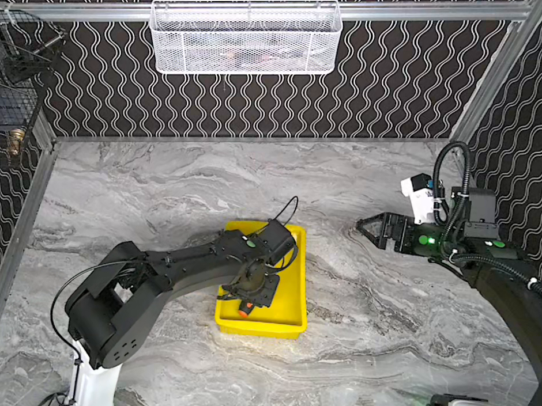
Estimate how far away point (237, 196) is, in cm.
110.5
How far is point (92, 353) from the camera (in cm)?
50.4
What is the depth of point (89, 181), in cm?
114.3
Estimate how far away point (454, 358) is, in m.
0.855
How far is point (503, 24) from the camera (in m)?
0.995
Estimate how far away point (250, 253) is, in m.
0.669
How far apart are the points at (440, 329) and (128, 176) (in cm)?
81.8
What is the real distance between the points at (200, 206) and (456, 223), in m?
0.592
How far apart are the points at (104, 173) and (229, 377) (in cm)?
62.0
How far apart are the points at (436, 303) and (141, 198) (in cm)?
73.0
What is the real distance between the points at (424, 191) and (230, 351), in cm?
48.4
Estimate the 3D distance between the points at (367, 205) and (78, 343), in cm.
78.6
